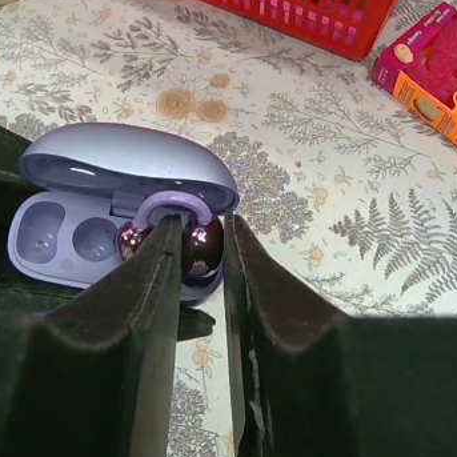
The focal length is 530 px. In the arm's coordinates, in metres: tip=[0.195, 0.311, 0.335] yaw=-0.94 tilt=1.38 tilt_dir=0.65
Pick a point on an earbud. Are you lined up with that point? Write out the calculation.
Earbud: pixel (201, 235)
Going straight down, the gripper lands at: (202, 227)
Error right in the picture ≈ 0.001 m
Error up in the picture ≈ -0.004 m
Picture right, in the arm's axes = (cos(yaw), sin(yaw)) = (cos(-0.94), sin(-0.94)) = (0.590, -0.808)
Picture up, in the arm's axes = (-sin(yaw), cos(yaw)) = (0.808, 0.590)
Move = error right · picture right + error up · picture up = 0.001 · (0.590, -0.808) + (-0.004) · (0.808, 0.590) = (-0.003, -0.003) m
Goal = tip + move = (0.195, 0.311) + (-0.003, -0.003) = (0.192, 0.308) m
Length of the move = √((-0.003)² + (-0.003)²) = 0.004 m
Lined up (within 0.02 m)? 0.004 < 0.02, so yes
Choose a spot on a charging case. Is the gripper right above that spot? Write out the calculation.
Charging case: pixel (97, 171)
Going straight down, the gripper lands at: (202, 227)
Error right in the picture ≈ -0.028 m
Error up in the picture ≈ 0.011 m
Picture right, in the arm's axes = (cos(yaw), sin(yaw)) = (cos(-0.94), sin(-0.94)) = (0.590, -0.808)
Picture up, in the arm's axes = (-sin(yaw), cos(yaw)) = (0.808, 0.590)
Move = error right · picture right + error up · picture up = -0.028 · (0.590, -0.808) + 0.011 · (0.808, 0.590) = (-0.008, 0.029) m
Goal = tip + move = (0.195, 0.311) + (-0.008, 0.029) = (0.187, 0.340) m
Length of the move = √((-0.008)² + 0.029²) = 0.030 m
Lined up (within 0.02 m)? 0.030 ≥ 0.02, so no
